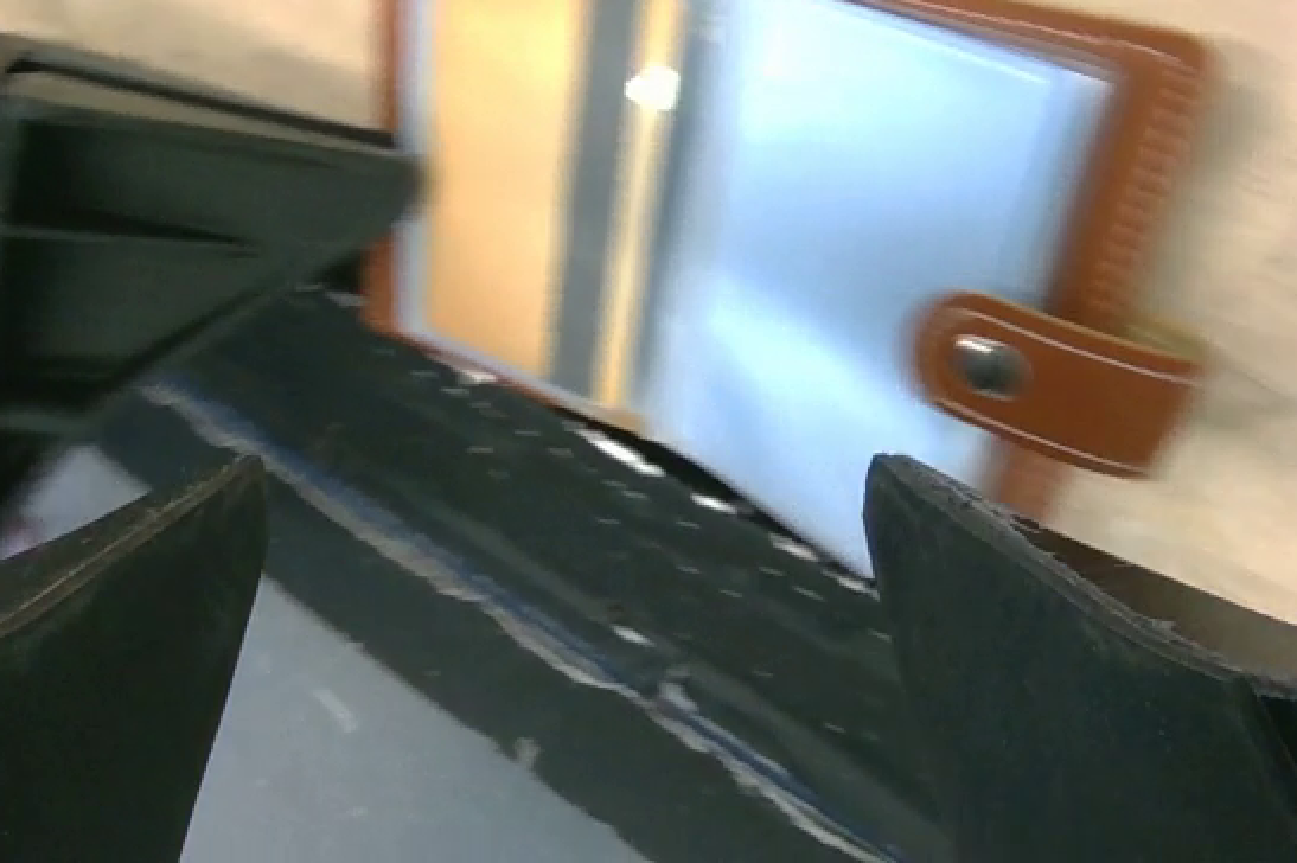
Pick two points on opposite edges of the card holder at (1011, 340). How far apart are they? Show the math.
Actual size ≈ 13.6 cm
Edge pixels: (428, 165), (1139, 285)
Apparent size = √((1139 - 428)² + (285 - 165)²) = 721 px
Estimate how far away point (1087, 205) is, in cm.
15.2
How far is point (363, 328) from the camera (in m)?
0.26
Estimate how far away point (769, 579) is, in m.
0.22
